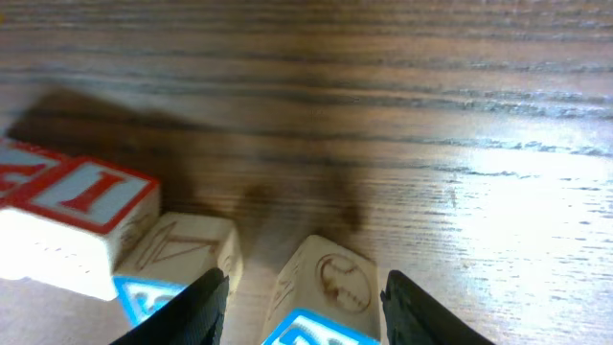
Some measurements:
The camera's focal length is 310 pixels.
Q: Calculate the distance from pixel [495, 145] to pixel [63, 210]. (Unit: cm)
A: 12.4
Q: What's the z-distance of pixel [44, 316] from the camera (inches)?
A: 6.9
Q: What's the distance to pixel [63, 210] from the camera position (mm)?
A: 89
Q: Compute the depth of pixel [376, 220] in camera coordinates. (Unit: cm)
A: 10.4
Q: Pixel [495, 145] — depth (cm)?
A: 8.5
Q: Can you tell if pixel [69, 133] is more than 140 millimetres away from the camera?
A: no
